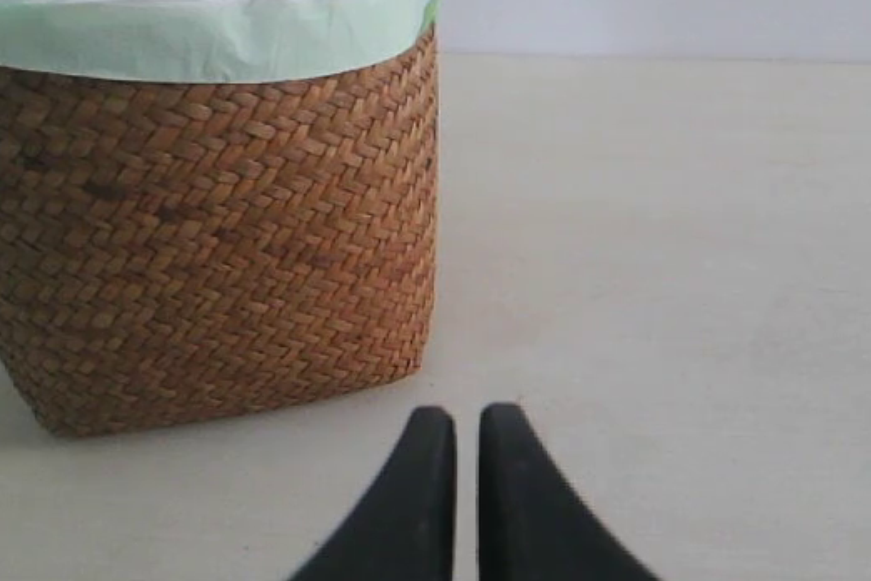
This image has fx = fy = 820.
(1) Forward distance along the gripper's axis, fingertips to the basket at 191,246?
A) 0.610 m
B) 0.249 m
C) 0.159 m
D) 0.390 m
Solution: C) 0.159 m
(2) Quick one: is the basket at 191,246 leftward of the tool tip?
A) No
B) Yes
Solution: B) Yes
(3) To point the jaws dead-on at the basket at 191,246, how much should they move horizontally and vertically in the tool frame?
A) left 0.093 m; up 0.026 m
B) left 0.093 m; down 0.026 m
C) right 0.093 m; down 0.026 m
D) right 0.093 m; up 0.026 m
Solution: B) left 0.093 m; down 0.026 m
